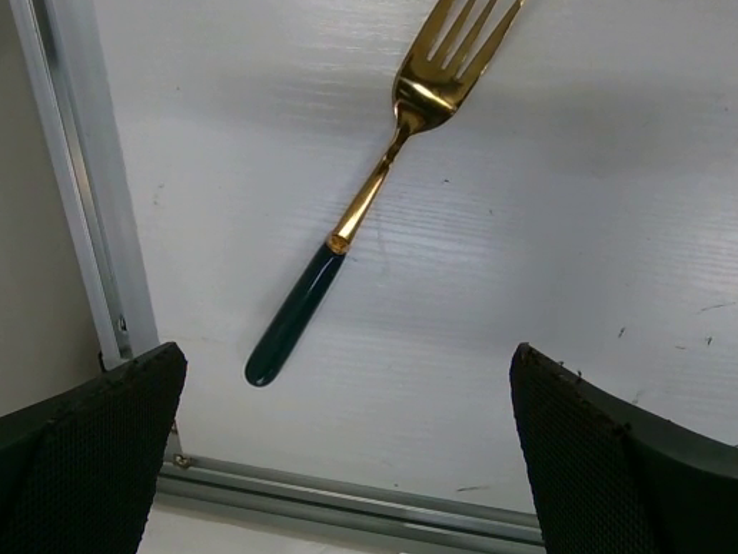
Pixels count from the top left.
Where along the depth axis is the point at (315, 354), counting from the camera? (in cm) Format: JSON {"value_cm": 25.2}
Out of the point at (640, 516) and the point at (668, 235), which one is the farther away? Format: JSON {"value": "point at (668, 235)"}
Could you work out the distance between the point at (165, 312) and the point at (640, 516)? (in cm) Format: JSON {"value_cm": 22.3}
How far is the point at (165, 312) from where the picture was taken? (in cm) Format: JSON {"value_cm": 25.6}
What is the depth value of the point at (176, 122)? (in cm) Format: JSON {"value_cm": 21.1}
Can you tell how far the point at (717, 332) is from the camera? (in cm) Format: JSON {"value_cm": 21.1}
Let me know the depth of the point at (418, 307). (in cm) Format: JSON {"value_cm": 23.0}
Could you work out the distance between the point at (176, 122) and the point at (668, 235)? (in cm) Format: JSON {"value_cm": 18.3}
